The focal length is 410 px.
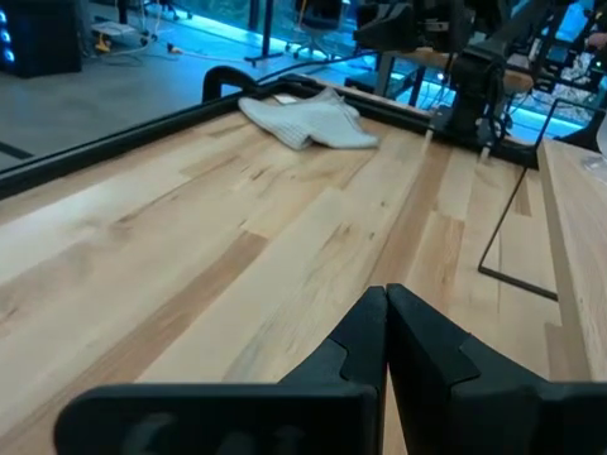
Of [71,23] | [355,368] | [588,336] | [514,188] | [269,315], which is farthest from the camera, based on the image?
[71,23]

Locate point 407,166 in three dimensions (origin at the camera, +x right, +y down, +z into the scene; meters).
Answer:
(0.162, -0.094, 0.620)

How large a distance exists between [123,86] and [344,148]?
114.78 inches

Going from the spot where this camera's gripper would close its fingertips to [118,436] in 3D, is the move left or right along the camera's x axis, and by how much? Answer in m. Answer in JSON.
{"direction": "left", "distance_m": 0.038}

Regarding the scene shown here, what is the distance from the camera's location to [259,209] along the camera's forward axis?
449mm

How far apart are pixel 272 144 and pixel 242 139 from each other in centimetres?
4.3

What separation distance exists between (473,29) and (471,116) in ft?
0.511

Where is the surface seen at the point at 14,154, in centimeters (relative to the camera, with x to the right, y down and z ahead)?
(-134.9, -34.1, 206.4)

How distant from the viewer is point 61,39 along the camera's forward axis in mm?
2939

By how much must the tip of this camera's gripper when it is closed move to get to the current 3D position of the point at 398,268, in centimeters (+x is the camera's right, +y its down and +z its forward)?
(7.2, 2.0, 28.6)

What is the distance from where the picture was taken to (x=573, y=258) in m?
0.167

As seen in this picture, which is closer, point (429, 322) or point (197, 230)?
point (429, 322)

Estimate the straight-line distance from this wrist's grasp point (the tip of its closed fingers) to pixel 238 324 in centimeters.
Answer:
21.7

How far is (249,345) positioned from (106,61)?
384.4 cm

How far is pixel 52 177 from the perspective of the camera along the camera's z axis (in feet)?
1.418

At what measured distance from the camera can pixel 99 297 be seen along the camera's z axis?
31.2cm

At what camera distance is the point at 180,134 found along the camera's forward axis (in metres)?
0.582

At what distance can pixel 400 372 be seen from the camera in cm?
8.5

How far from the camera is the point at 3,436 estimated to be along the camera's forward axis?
224mm

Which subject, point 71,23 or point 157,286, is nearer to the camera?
point 157,286

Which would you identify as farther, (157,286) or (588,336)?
(157,286)

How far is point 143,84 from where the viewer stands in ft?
10.477

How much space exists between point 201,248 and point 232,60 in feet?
13.273

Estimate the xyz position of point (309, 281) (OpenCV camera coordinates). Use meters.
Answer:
(0.006, 0.047, 0.361)

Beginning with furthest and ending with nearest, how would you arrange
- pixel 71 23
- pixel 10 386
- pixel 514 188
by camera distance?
1. pixel 71 23
2. pixel 514 188
3. pixel 10 386

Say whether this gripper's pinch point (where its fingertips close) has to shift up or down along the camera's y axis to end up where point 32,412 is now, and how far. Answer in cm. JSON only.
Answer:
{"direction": "down", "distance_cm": 8.0}

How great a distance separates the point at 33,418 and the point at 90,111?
276.4 cm
